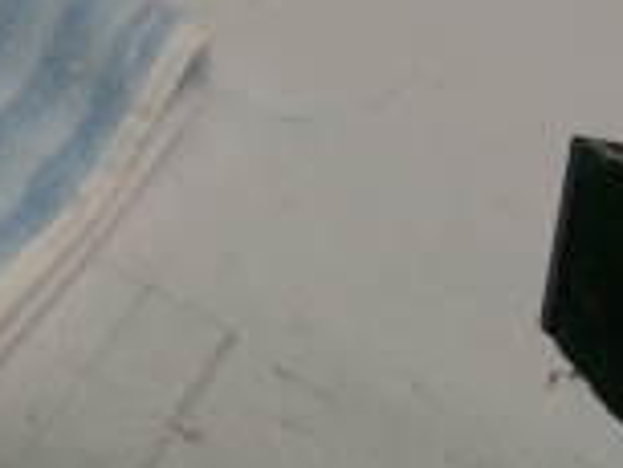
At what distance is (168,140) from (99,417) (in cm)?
7.5

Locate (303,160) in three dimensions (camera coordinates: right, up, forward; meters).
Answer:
(-0.003, 0.018, 0.216)

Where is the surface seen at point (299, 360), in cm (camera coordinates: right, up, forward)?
(-0.3, -2.4, 18.0)

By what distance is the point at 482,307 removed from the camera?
198 millimetres

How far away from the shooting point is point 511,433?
18.0 centimetres

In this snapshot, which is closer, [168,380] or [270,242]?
[168,380]

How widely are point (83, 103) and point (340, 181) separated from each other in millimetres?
64

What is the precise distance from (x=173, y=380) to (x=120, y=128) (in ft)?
0.21

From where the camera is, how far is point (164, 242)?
0.631ft

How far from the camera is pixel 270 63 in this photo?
9.34 inches

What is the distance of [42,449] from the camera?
15.7cm

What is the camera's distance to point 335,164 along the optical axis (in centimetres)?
21.7

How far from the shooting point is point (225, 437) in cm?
16.7

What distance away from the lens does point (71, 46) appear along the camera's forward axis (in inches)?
8.28

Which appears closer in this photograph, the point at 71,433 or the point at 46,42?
the point at 71,433

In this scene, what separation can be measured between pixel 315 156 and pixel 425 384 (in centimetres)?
6.2

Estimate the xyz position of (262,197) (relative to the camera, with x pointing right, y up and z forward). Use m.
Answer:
(-0.012, 0.008, 0.206)

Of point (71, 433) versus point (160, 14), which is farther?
point (160, 14)

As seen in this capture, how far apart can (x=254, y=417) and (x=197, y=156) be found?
0.221 feet

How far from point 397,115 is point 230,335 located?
81 mm

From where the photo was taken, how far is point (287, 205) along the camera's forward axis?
206mm
